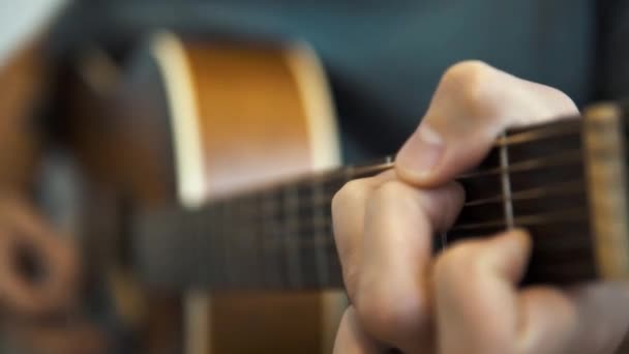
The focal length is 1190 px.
Which is closer to where the photo was taken from, the surface at column 525, row 183 or the fretboard near column 306, row 235?
A. the fretboard near column 306, row 235
B. the surface at column 525, row 183
B.
Quick sanity check: the surface at column 613, row 34 more than 70 centimetres out from the camera?
A. Yes
B. No
B.
What's the z-distance of the surface at column 536, row 113 from the camera?
A. 115 centimetres
B. 35 centimetres
C. 19 centimetres
D. 64 centimetres
B.
From this vantage point, how far off is the surface at column 502, row 292?
A. 32 centimetres
B. 62 centimetres
A.
